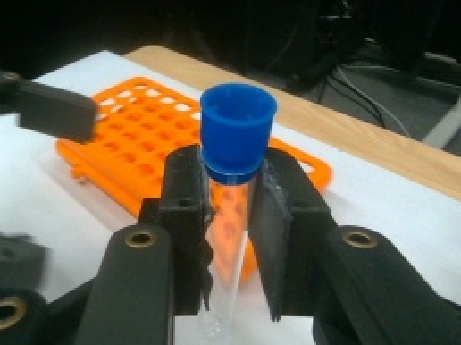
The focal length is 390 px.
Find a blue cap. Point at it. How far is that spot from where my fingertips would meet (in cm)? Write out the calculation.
Where the fingertips would meet: pixel (219, 181), depth: about 11.2 cm
Blue cap: pixel (238, 106), depth: about 8.0 cm
Ahead = object depth - fingertip depth = 8.0 - 11.2 = -3.2 cm
Right of the fingertips: about 0.1 cm
Down from the fingertips: about -1.7 cm
Distance = sqrt(ahead^2 + right^2 + down^2) = sqrt((-3.2)^2 + 0.1^2 + (-1.7)^2) = 3.6 cm
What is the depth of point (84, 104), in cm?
20.0
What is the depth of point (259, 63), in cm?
164.2
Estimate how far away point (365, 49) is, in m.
2.039
